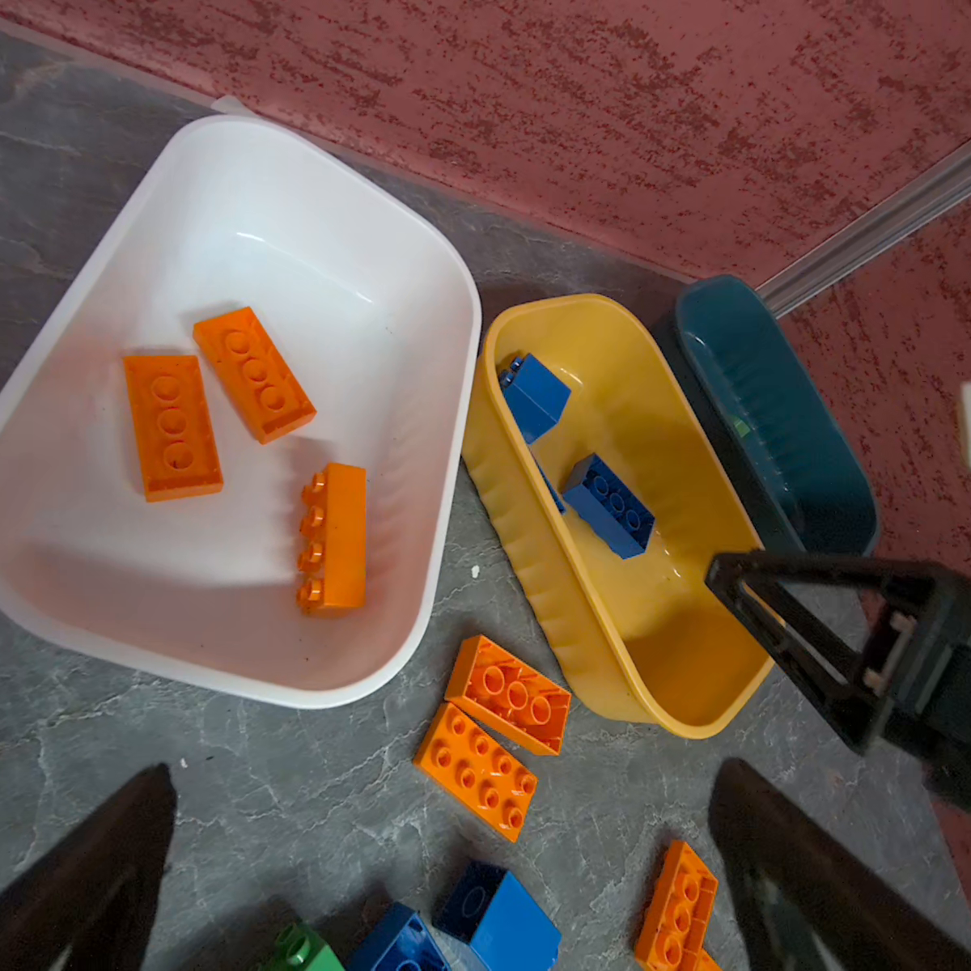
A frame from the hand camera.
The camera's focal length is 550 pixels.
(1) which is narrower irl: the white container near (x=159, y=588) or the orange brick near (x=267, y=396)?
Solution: The orange brick.
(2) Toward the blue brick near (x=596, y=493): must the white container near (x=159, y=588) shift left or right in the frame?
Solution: Right.
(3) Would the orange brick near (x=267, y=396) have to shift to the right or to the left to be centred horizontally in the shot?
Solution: Right.
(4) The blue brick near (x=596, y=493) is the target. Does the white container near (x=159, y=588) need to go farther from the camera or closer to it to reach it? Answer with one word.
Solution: Farther.
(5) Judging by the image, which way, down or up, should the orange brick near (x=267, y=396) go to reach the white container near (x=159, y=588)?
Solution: Down.
